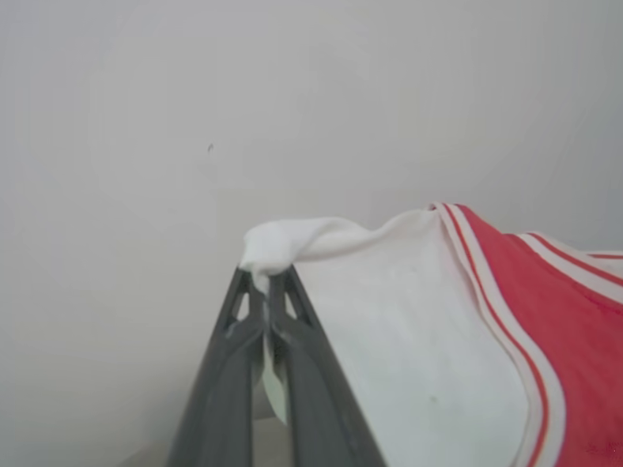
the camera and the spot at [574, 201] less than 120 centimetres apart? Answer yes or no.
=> Yes.
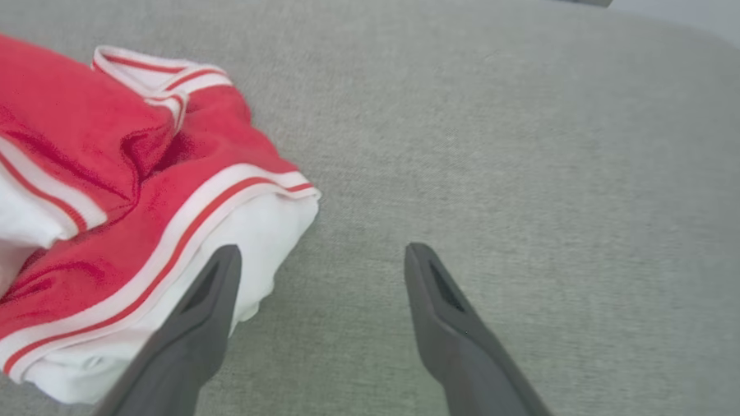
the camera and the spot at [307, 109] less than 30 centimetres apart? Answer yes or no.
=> Yes.
